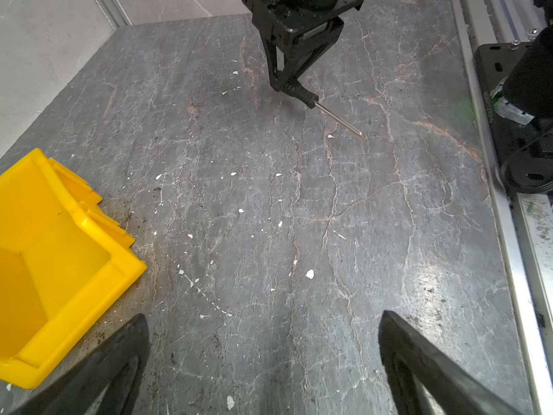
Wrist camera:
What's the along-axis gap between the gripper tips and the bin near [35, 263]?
166 mm more.
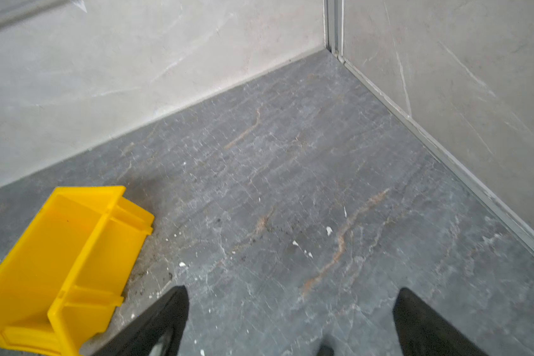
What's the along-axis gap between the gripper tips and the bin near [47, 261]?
150 mm more.
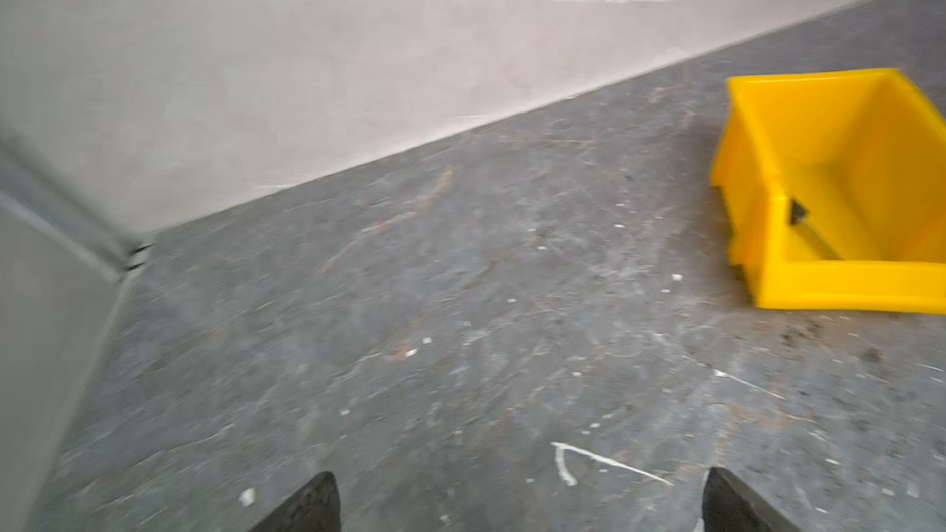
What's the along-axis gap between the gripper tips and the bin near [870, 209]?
228 mm more.
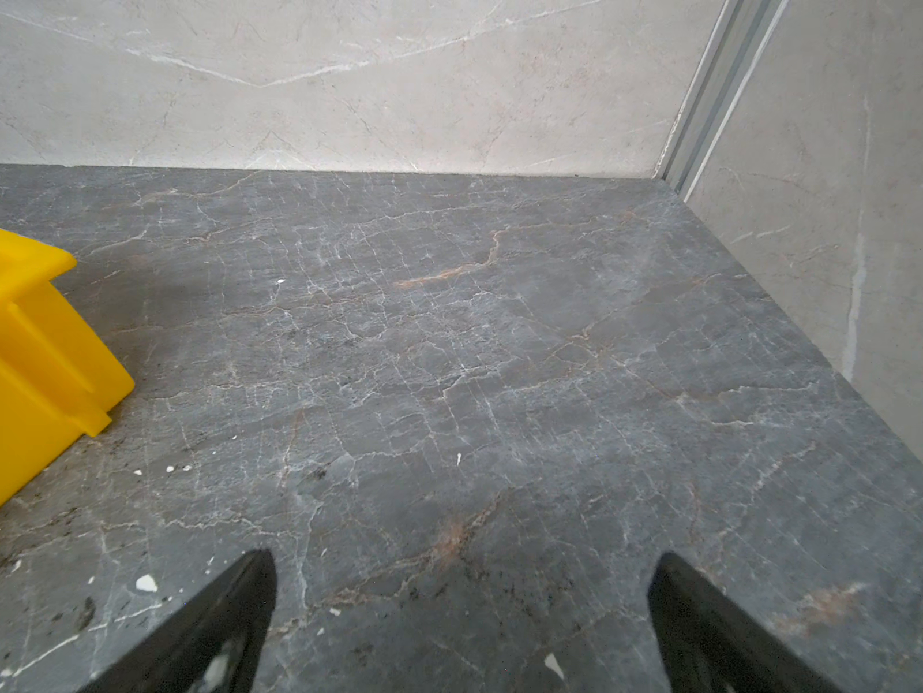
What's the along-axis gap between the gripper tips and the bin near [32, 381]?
72 mm more.
